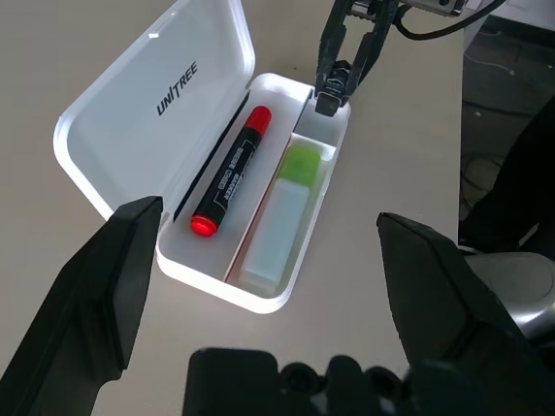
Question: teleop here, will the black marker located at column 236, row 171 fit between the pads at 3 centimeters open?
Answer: yes

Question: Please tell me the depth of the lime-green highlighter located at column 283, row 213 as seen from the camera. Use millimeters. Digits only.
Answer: 259

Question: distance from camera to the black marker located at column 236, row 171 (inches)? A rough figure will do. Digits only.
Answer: 10

